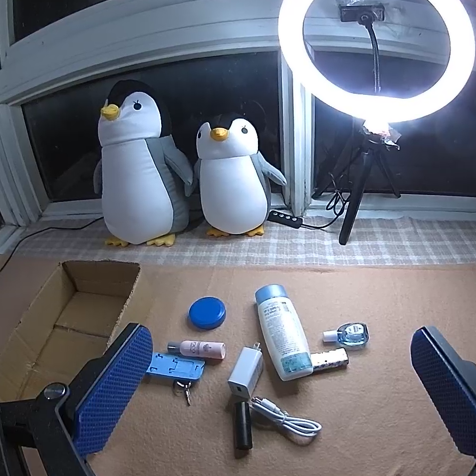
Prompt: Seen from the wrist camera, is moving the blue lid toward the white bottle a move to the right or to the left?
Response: right

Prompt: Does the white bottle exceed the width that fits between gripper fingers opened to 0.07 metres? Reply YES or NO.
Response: NO

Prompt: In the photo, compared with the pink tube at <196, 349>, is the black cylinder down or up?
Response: down

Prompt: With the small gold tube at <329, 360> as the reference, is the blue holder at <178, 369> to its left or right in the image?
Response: left

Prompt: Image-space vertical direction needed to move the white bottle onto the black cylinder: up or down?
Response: down

